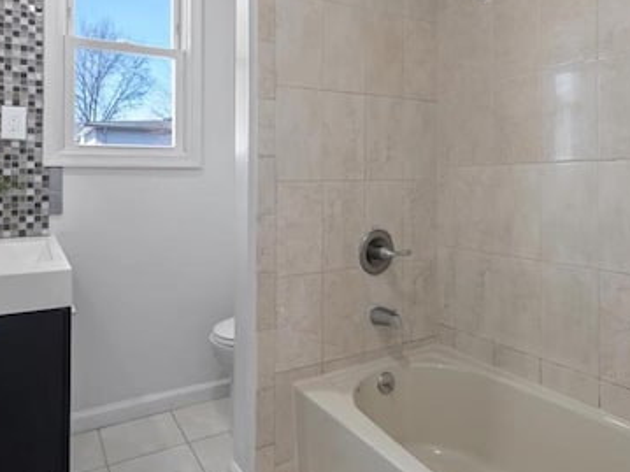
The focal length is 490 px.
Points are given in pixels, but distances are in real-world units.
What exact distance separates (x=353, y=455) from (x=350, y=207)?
0.85 m

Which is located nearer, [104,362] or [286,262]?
[286,262]

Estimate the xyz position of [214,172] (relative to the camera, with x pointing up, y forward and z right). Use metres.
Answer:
(0.35, 2.62, -0.54)

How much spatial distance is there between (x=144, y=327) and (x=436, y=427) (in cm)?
145

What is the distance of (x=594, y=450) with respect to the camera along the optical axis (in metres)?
1.59

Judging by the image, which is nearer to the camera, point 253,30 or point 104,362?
point 253,30

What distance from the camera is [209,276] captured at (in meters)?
2.67

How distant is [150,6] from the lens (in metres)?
2.46

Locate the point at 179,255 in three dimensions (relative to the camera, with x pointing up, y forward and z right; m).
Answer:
(-0.09, 2.57, -0.71)

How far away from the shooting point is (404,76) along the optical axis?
2.00 m

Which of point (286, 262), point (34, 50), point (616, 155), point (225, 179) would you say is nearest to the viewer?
point (616, 155)

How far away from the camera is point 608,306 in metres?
1.55

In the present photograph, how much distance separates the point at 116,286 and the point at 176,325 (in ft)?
1.23

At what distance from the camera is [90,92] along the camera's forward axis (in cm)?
235

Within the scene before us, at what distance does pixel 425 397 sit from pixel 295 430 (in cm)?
54

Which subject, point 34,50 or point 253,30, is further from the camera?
point 34,50

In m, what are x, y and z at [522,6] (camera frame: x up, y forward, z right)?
(0.85, 1.71, 0.76)

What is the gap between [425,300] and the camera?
2.17m

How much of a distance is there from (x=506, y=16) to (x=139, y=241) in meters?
1.94

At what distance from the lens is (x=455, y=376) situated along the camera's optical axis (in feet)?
6.57

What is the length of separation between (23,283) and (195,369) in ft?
4.65

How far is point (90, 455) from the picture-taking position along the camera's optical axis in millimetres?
2184

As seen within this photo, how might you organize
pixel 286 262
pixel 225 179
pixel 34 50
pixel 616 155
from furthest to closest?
pixel 225 179 > pixel 34 50 > pixel 286 262 > pixel 616 155
